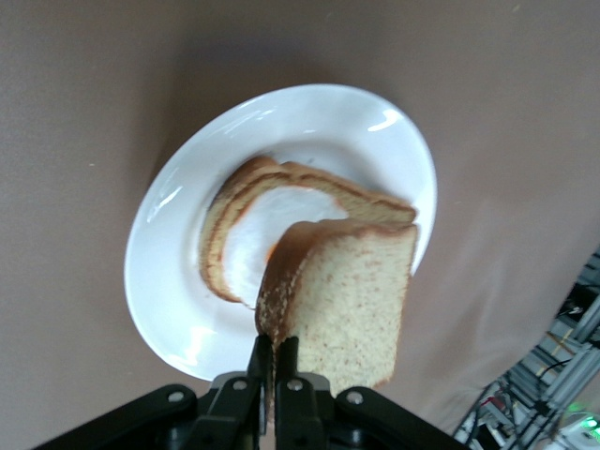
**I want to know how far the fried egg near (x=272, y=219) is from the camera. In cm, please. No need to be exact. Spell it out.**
twenty-two centimetres

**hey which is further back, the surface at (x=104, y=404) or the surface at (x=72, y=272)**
the surface at (x=104, y=404)

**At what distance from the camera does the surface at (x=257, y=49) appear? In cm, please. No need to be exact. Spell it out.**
twenty centimetres

